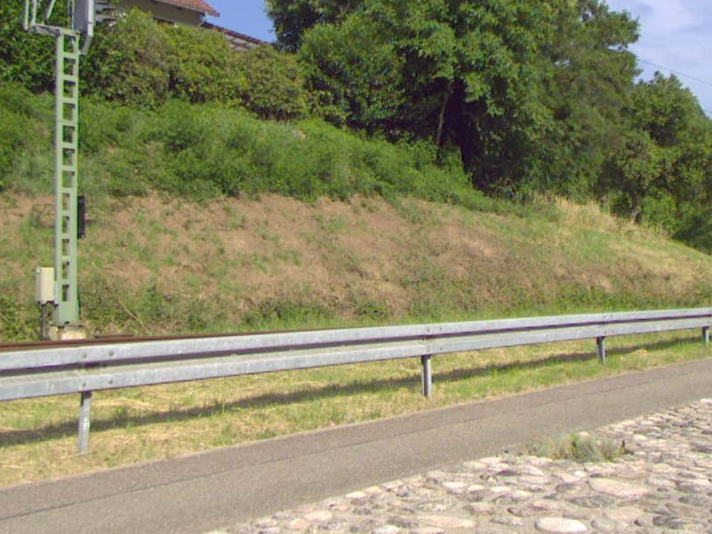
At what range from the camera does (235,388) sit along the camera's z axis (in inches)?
346

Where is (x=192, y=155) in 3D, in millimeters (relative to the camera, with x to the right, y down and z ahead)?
(-4582, -3035, 24829)

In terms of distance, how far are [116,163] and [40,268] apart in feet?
18.9

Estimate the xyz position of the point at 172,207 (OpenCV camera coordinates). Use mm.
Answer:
(-4900, -1533, 23505)

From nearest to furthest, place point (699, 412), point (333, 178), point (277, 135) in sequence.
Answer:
point (699, 412)
point (277, 135)
point (333, 178)

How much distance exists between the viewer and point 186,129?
25.7 metres

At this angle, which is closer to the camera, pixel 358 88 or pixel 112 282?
pixel 112 282

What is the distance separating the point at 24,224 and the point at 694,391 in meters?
14.7

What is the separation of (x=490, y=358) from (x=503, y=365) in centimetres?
67

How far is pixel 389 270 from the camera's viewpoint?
2579 centimetres

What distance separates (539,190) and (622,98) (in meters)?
5.28

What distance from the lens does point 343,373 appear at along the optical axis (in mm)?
9880

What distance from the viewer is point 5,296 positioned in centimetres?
1746

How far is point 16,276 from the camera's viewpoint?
710 inches

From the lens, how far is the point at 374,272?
83.0ft

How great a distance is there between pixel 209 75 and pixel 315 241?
28.9 feet

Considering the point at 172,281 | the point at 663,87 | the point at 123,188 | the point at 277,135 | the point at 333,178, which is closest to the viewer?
the point at 172,281

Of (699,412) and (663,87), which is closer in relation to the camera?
(699,412)

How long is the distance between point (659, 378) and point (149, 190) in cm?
1593

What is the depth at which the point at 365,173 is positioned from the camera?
2947 centimetres

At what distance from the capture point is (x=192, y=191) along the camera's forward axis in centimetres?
2453

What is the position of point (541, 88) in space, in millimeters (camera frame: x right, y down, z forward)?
(7835, -7246, 38140)
